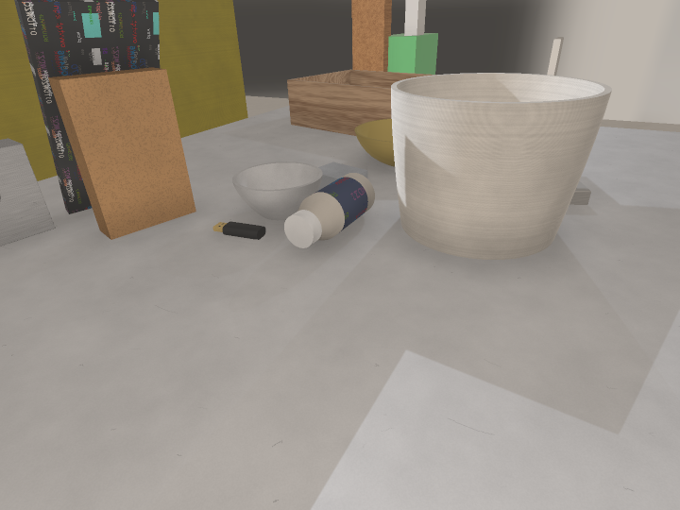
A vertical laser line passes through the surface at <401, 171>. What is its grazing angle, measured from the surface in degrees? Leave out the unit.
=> 8
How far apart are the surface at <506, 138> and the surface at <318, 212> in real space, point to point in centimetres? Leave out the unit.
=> 15.5
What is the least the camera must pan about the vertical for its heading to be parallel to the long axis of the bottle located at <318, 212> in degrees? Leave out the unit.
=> 32
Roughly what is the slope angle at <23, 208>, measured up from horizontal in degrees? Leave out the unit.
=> 90
